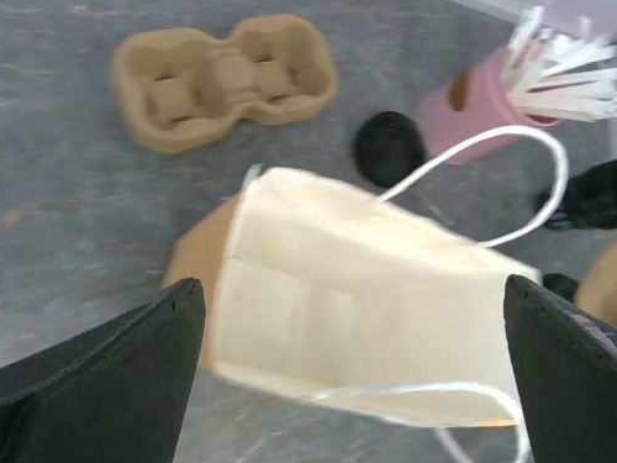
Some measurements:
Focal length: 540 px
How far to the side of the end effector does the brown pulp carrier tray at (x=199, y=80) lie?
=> 15.3 cm to the left
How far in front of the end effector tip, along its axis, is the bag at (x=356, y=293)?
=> 21.8 cm
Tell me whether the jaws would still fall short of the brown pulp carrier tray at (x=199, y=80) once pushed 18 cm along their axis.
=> yes
